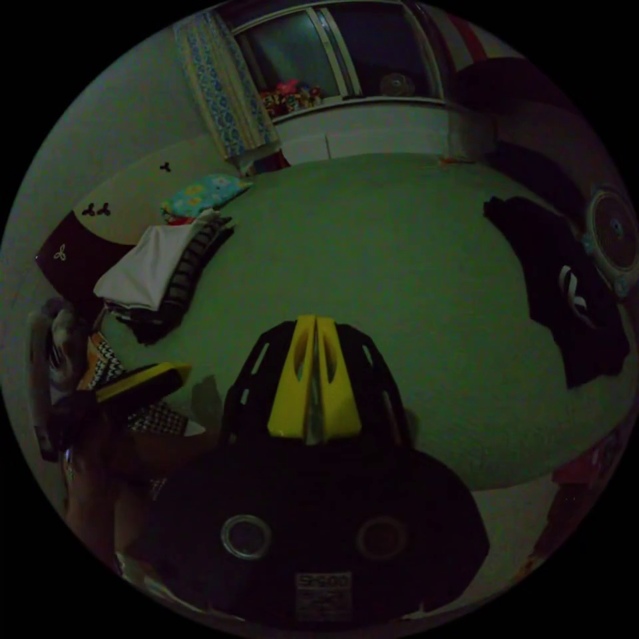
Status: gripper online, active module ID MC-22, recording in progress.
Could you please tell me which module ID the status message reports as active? The active module ID is MC-22.
What's the depth of pixel (375, 241) in this frame? 37.8cm, roughly.
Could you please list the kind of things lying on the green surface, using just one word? Clothes
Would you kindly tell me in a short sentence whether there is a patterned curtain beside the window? Yes, there is a patterned curtain beside the window.
i need the depth for pixel (357, 200) 53.2cm or so.
please estimate depth for pixel (301, 295) Roughly 34.1cm from the viewpoint.
Of pixel (353, 302) and the bed at (373, 253), which lies nearer to the camera? Looks like pixel (353, 302).
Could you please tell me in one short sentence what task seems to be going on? Someone seems to be folding and stacking laundry with hand-held grippers.
